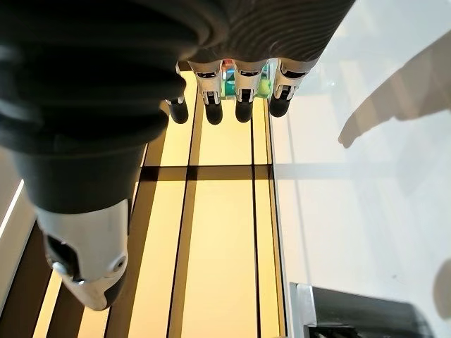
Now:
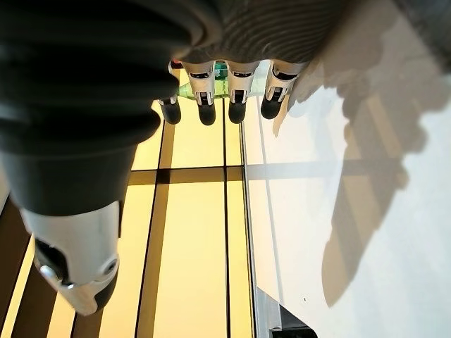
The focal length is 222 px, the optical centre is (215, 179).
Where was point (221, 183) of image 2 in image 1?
[249, 181]
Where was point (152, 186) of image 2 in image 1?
[182, 182]
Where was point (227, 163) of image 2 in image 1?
[255, 162]
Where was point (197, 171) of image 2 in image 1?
[225, 169]
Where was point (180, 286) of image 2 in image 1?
[208, 281]
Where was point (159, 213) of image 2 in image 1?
[188, 210]
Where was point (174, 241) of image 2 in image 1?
[203, 237]
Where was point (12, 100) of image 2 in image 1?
on the gripper
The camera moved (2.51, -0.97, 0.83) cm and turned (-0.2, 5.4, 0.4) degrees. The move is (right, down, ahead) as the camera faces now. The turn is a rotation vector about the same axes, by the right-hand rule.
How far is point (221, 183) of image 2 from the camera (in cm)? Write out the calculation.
Same point in image 1: (249, 181)
Lens distortion: small
Corrected for the turn = (249, 181) rotated by (0.2, -5.4, -0.4) degrees = (228, 180)
Parallax in x = 228 - 221 = 7 px, too small to triangulate
Depth by eye ≈ 83.9 cm
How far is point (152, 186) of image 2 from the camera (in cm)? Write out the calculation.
Same point in image 1: (182, 182)
Lens distortion: small
Corrected for the turn = (182, 182) rotated by (0.2, -5.4, -0.4) degrees = (160, 182)
Parallax in x = 160 - 152 = 8 px, too small to triangulate
Depth by eye ≈ 83.4 cm
